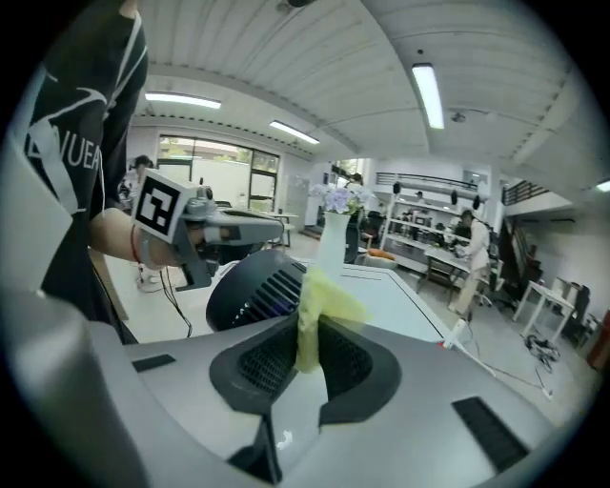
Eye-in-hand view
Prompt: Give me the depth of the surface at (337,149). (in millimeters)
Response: 4099 millimeters.

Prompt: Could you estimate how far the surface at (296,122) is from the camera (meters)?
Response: 2.806 meters.

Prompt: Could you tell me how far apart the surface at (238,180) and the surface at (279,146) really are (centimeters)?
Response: 174.1 centimeters.

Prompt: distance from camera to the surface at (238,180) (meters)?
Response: 3.975 meters.

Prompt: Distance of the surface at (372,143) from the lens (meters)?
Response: 3.237 meters.

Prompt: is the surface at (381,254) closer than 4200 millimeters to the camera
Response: Yes.

